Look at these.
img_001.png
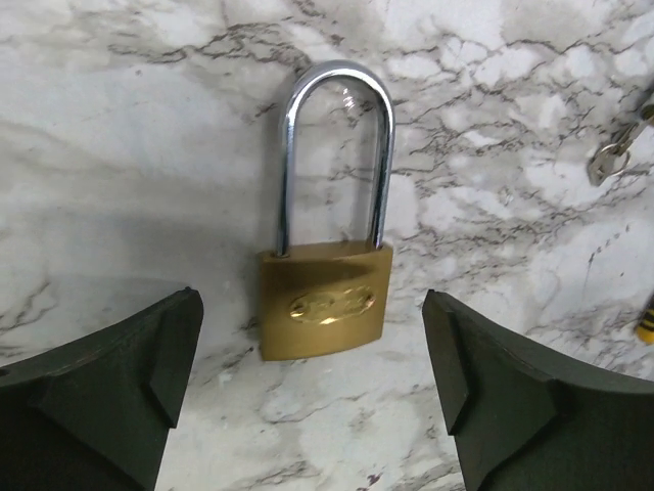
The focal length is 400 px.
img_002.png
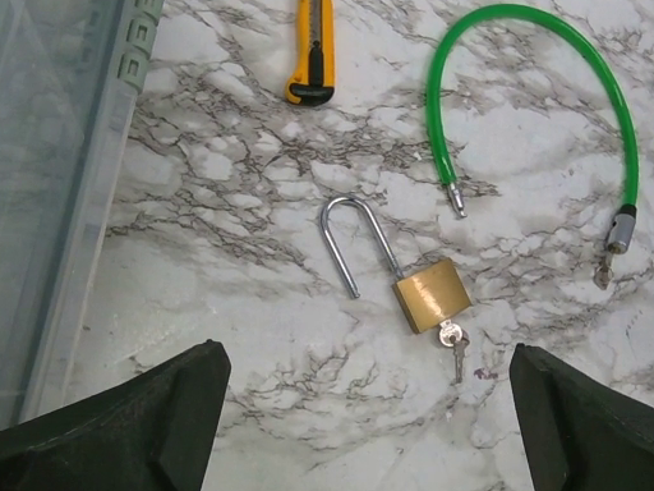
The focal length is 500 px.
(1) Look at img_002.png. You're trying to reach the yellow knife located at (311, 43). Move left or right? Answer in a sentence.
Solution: The lateral correction needed for the yellow knife located at (311, 43) is to the left.
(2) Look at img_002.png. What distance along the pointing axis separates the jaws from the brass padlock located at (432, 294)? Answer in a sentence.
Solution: The brass padlock located at (432, 294) lies ahead of the gripper tips, along the gripper axis, by 7.0 inches.
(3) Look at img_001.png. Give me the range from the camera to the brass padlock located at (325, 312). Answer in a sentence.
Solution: Relative to the camera, the brass padlock located at (325, 312) sits at a depth of 6.4 inches.
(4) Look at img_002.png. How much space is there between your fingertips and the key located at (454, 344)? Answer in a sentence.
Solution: From the end effector fingertips to the key located at (454, 344) it is 11.1 inches.
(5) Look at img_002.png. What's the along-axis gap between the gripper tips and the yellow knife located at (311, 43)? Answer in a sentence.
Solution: The approach depth from the fingertips to the yellow knife located at (311, 43) is about 12.8 inches.
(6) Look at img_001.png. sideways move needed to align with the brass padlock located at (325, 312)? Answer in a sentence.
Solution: Centering the tool tip on the brass padlock located at (325, 312) calls for a sideways translation of 0.2 inches right.
